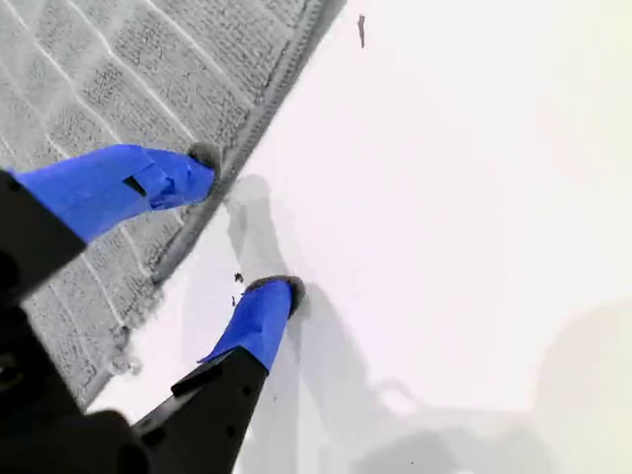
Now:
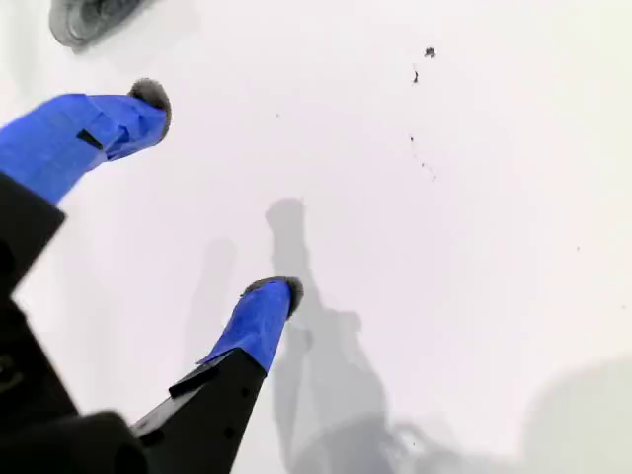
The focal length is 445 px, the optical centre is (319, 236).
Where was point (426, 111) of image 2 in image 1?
hidden
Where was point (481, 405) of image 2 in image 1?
out of view
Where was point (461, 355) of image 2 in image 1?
out of view
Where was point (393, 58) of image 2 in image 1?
[214, 261]
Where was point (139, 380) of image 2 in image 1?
out of view
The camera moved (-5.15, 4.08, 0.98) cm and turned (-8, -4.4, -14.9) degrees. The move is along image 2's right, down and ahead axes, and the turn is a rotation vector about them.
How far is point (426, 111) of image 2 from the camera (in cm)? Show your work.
In image 1: hidden, so can't triangulate
Depth by eye ≈ 15.5 cm
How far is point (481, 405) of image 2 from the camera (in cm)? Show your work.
In image 1: out of view, so can't triangulate
Depth by eye ≈ 14.3 cm
